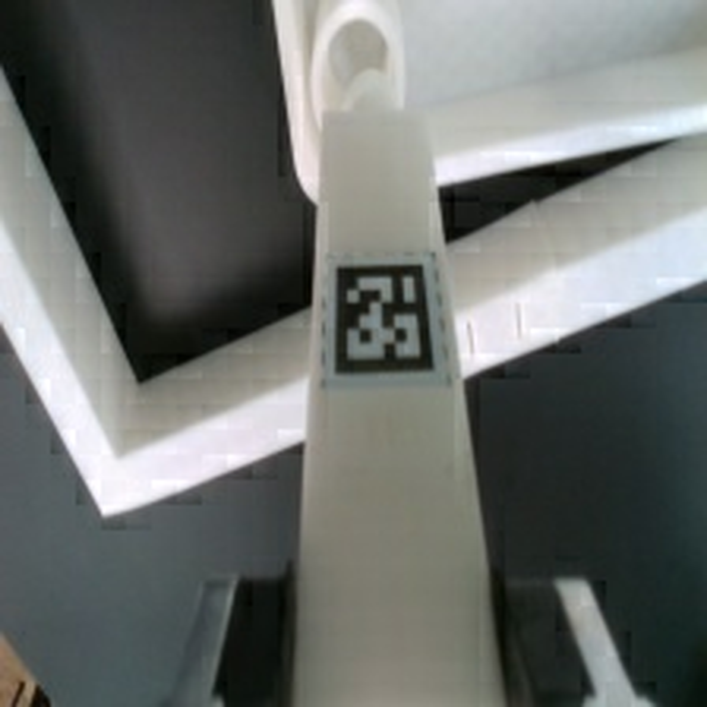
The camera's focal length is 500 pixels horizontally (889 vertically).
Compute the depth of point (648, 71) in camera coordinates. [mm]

Roughly 196mm from the viewpoint.

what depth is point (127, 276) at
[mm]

Depth: 239mm.

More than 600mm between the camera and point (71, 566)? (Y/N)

N

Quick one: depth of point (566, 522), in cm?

Roughly 30.3cm.

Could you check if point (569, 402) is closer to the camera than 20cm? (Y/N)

N

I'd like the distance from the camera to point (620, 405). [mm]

It's roughly 270mm from the lens.

